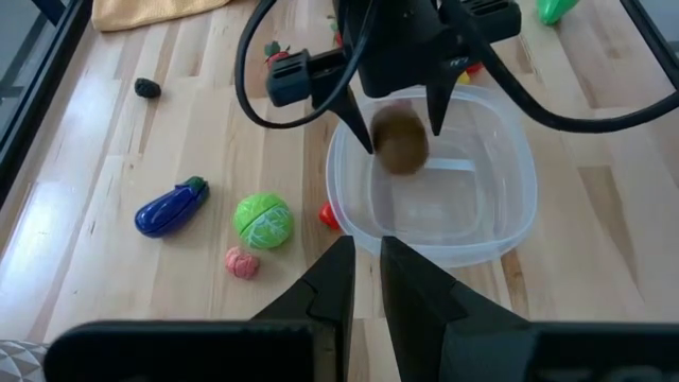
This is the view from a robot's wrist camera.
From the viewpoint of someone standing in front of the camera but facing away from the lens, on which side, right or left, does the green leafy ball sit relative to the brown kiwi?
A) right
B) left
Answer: B
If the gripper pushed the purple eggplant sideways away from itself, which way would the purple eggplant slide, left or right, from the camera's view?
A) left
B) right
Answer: A
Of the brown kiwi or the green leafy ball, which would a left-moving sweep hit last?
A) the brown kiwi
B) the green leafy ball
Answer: B
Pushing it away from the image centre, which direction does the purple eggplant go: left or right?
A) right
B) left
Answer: B
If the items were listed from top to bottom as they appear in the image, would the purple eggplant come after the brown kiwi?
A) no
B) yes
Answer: B
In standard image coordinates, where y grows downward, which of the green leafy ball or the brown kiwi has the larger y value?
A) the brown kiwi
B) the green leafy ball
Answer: B
